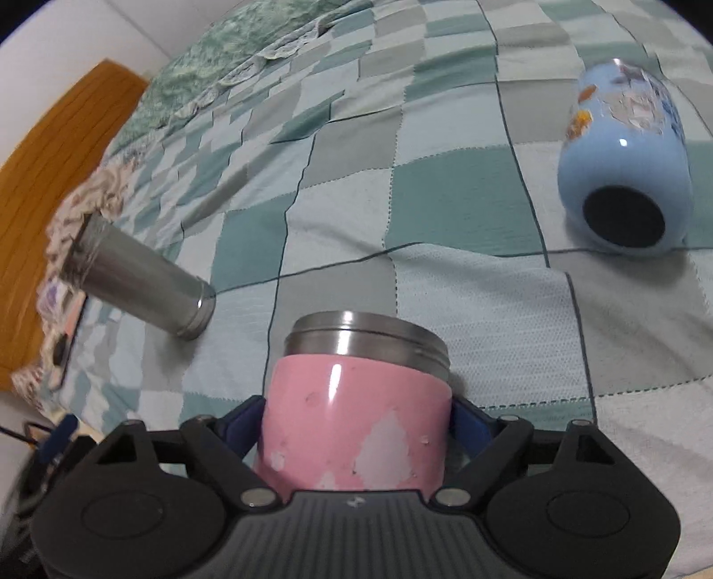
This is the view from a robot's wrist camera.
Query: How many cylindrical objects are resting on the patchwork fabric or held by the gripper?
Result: There are three such cylindrical objects.
Query: what is distance of point column 326, row 43 to the camera
Report lengths in centimeters.
Result: 50.5 centimeters or so.
Query: 20 centimeters — is the pink cup @ column 354, row 413 closer than that to the camera? Write 1 for yes and 0 for no.
Result: 1
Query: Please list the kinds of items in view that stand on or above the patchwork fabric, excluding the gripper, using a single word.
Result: Containers
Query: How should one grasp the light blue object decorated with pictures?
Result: Gently, around its sides.
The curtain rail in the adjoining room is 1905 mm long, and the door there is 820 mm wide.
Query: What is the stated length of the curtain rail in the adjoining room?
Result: 1905 mm
